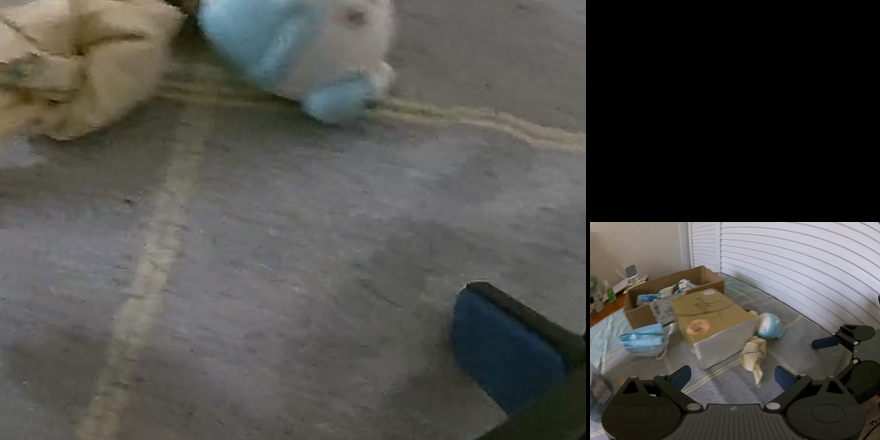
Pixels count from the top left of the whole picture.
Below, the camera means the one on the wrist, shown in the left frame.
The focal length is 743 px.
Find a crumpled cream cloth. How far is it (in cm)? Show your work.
Pixel: (56, 68)
Edges: (0, 9), (57, 140)
Apparent size = sqrt((57 - 0)**2 + (140 - 9)**2) = 143 px
Physical size ~ 3.6 cm
Distance from the camera = focal length * physical size / apparent size = 743 * 3.6 / 143 = 18.7 cm
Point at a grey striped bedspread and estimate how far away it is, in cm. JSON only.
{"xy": [344, 228], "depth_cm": 17.0}
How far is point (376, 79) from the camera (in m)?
0.189
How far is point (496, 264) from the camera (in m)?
0.161
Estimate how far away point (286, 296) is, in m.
0.158
